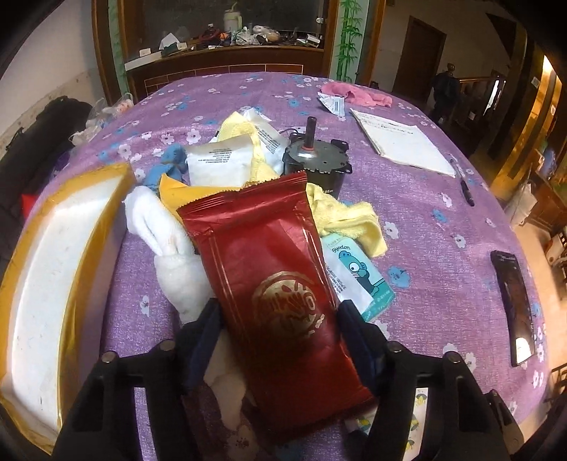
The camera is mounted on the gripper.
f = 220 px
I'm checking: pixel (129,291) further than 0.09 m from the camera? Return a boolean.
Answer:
true
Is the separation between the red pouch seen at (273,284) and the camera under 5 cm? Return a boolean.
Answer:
false
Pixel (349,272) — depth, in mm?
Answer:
144 mm
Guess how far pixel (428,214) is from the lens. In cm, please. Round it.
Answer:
22 cm
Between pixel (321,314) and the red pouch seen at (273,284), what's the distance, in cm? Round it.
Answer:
3 cm
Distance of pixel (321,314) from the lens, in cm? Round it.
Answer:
11 cm
